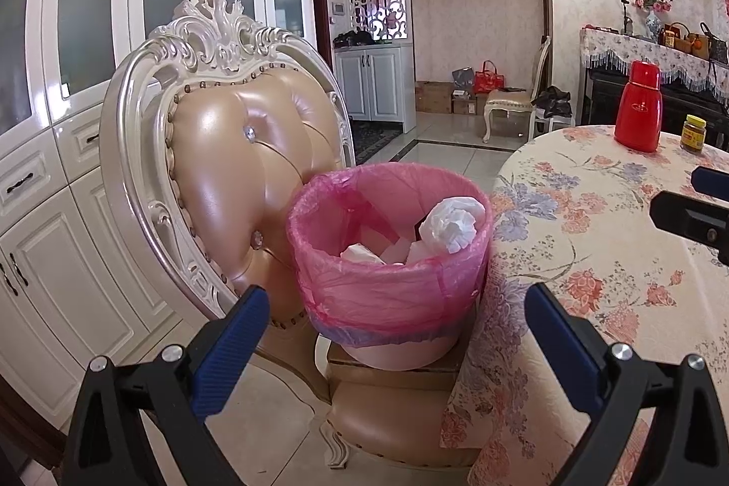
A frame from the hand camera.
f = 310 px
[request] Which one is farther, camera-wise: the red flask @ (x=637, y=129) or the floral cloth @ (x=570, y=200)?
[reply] The red flask.
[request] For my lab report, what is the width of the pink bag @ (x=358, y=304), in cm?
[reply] 19.5cm.
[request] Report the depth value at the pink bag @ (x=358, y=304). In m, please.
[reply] 0.286m.
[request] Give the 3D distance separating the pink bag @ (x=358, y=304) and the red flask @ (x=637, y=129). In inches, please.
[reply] 30.8in.
